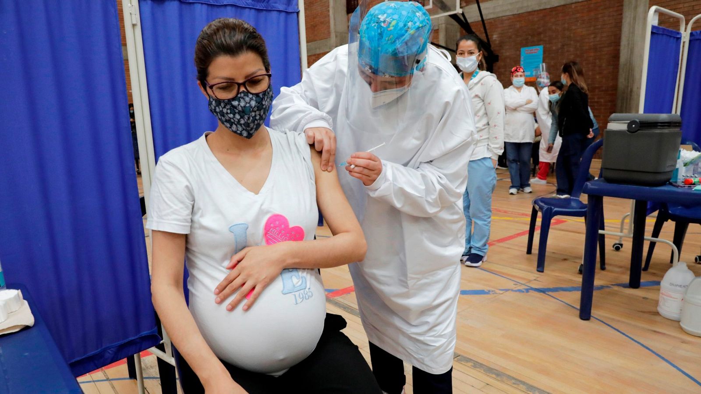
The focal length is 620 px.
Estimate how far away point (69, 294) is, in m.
1.838
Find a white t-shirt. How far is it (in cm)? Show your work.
Pixel: (235, 230)
Edges: (207, 133), (281, 373)
Size in pixels = sqrt((281 - 207)^2 + (373 - 133)^2) = 251 px
Real size ≈ 59.7 cm
Depth = focal length * real size / size in pixels = 620 * 59.7 / 251 = 147.5 cm
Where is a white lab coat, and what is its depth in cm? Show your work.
Pixel: (399, 202)
Edges: (346, 45), (433, 371)
Size in pixels = sqrt((433 - 346)^2 + (371 - 45)^2) = 337 px
Real size ≈ 97.5 cm
Depth = focal length * real size / size in pixels = 620 * 97.5 / 337 = 179.4 cm
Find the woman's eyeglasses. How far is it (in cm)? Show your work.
Pixel: (237, 86)
Edges: (212, 92), (269, 81)
Size in pixels = sqrt((269 - 212)^2 + (92 - 81)^2) = 58 px
Real size ≈ 14.1 cm
Depth = focal length * real size / size in pixels = 620 * 14.1 / 58 = 150.7 cm
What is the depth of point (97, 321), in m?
1.909
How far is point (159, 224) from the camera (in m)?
1.432
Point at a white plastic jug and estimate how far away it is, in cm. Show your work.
Pixel: (674, 291)
Edges: (667, 318), (682, 262)
Size in pixels = sqrt((682 - 667)^2 + (318 - 262)^2) = 58 px
Real size ≈ 25.8 cm
Depth = focal length * real size / size in pixels = 620 * 25.8 / 58 = 275.8 cm
